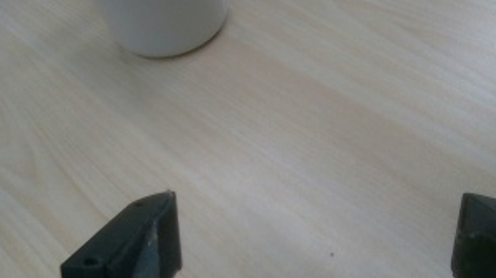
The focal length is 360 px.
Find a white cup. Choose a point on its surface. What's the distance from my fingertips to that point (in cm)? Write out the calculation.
Where the fingertips would meet: pixel (310, 207), depth: about 11.2 cm
White cup: pixel (163, 19), depth: about 18.6 cm
Ahead = object depth - fingertip depth = 18.6 - 11.2 = 7.4 cm
Right of the fingertips: about -7.0 cm
Down from the fingertips: about -9.3 cm
Straight-line distance = sqrt(ahead^2 + right^2 + down^2) = sqrt(7.4^2 + (-7.0)^2 + (-9.3)^2) = 13.8 cm
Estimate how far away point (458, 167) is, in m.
0.152
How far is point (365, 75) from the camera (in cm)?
18.4
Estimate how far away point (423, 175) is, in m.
0.152
